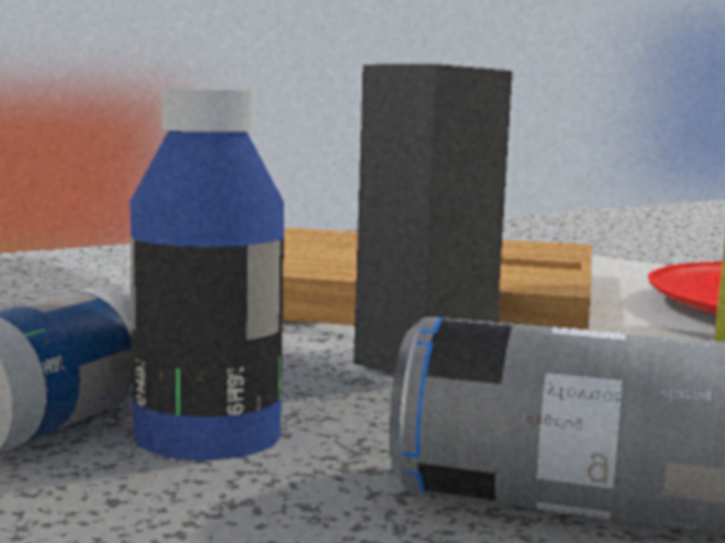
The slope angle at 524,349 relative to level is 29 degrees.
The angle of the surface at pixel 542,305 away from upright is 1 degree.
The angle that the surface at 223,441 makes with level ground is 90 degrees.
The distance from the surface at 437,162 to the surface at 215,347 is 13.9 centimetres.
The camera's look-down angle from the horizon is 10 degrees.
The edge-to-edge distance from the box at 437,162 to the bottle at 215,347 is 7.8 centimetres.
